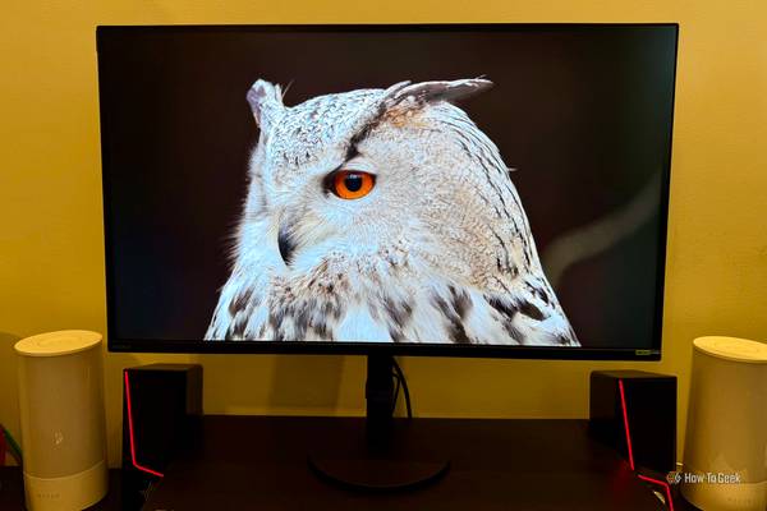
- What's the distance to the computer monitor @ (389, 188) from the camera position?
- 84.0 centimeters.
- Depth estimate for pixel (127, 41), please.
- 82.2 centimeters.
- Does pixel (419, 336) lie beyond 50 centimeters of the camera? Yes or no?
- Yes.
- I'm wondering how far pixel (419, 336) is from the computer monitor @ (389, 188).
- 16.4 centimeters.
